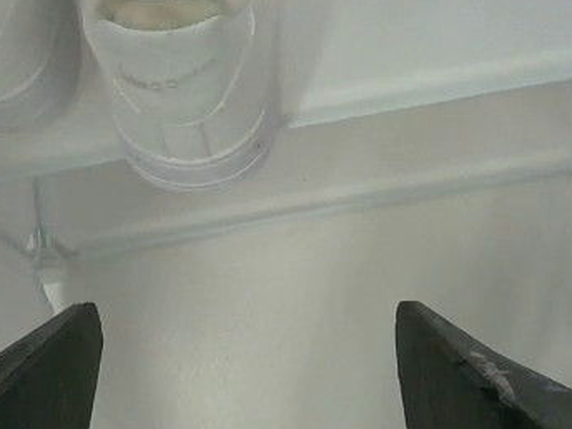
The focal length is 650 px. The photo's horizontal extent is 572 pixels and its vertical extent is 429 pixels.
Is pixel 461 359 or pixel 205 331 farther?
pixel 205 331

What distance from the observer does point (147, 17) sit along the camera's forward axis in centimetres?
20.0

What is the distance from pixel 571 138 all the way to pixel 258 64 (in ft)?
0.952

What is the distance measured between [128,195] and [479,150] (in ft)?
0.812

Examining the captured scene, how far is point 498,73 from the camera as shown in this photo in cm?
32.2

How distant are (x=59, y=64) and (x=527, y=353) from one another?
1.112 ft

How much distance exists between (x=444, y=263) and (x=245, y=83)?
247 millimetres

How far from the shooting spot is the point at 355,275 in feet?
1.466

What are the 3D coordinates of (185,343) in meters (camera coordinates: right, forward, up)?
(-0.068, 0.434, -0.087)

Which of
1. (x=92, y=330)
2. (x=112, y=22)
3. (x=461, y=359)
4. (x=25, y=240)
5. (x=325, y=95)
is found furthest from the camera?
(x=25, y=240)

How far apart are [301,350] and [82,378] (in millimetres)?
312

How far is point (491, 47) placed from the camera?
1.068ft

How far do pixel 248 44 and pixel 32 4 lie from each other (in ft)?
0.306

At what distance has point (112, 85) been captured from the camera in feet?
0.769

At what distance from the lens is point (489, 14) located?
33.0 centimetres

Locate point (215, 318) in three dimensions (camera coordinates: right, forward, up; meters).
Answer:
(-0.048, 0.439, -0.071)

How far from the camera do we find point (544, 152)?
1.509 ft

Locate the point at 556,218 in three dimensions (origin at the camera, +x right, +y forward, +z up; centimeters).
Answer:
(18.7, 45.8, -0.3)

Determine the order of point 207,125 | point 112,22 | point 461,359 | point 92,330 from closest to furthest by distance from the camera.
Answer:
point 461,359 → point 92,330 → point 112,22 → point 207,125

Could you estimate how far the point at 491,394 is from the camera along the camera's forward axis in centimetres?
9.2

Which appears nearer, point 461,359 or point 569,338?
point 461,359

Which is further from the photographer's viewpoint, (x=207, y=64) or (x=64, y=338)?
(x=207, y=64)

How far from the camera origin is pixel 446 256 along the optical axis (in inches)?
17.72
